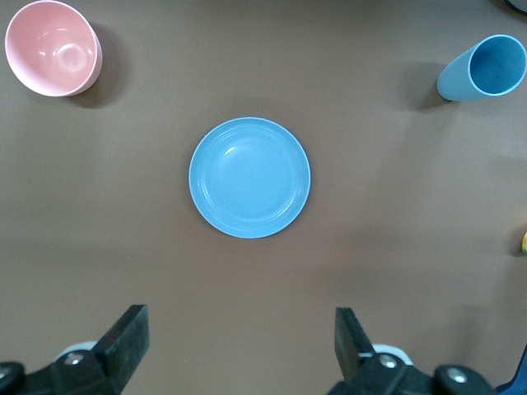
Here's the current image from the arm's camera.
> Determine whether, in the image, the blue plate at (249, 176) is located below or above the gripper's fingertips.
above
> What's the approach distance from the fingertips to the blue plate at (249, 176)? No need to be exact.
39 centimeters
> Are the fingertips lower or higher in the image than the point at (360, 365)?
higher
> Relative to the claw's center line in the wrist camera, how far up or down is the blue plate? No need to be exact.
up: 5 centimeters
